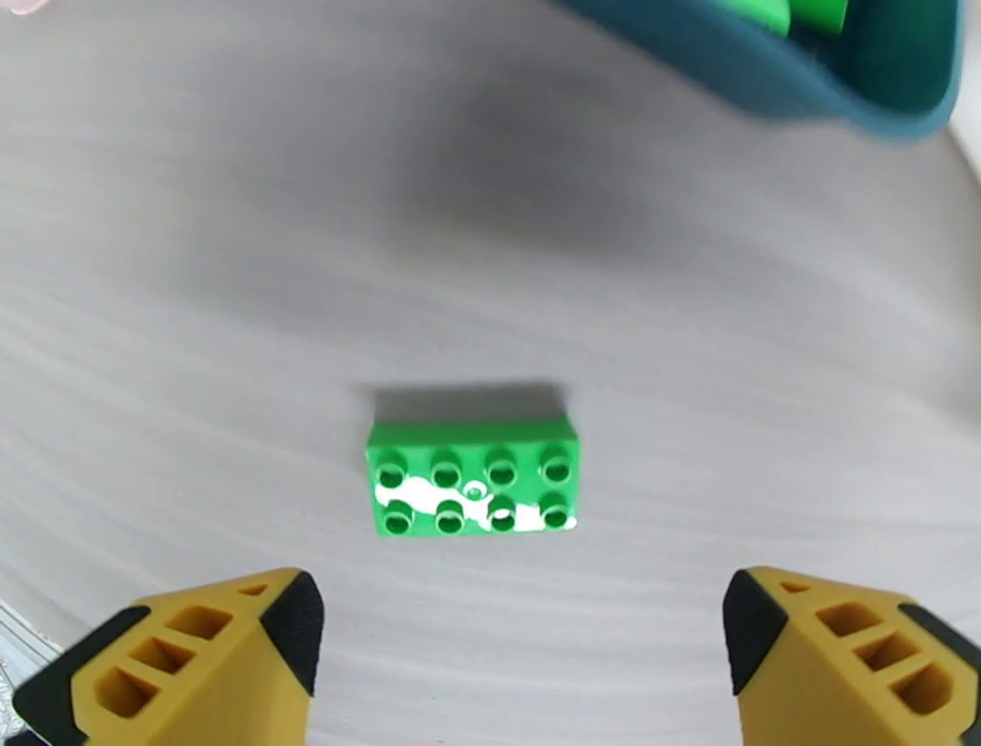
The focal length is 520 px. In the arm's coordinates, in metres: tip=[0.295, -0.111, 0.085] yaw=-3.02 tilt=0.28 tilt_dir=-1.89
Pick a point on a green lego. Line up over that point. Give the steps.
Green lego: at (471, 479)
Going straight down, the gripper lands at: (485, 485)
Error right in the picture ≈ -0.004 m
Error up in the picture ≈ 0.001 m
Picture right, in the arm's axes = (cos(yaw), sin(yaw)) = (cos(-3.02), sin(-3.02)) = (-0.993, -0.121)
Picture up, in the arm's axes = (-sin(yaw), cos(yaw)) = (0.121, -0.993)
Move = error right · picture right + error up · picture up = -0.004 · (-0.993, -0.121) + 0.001 · (0.121, -0.993) = (0.004, -0.001) m
Target = tip + move = (0.295, -0.111) + (0.004, -0.001) = (0.299, -0.112) m
Length of the move = √(0.004² + (-0.001)²) = 0.004 m
Lined up already (within 0.02 m)? 0.004 < 0.02, so yes
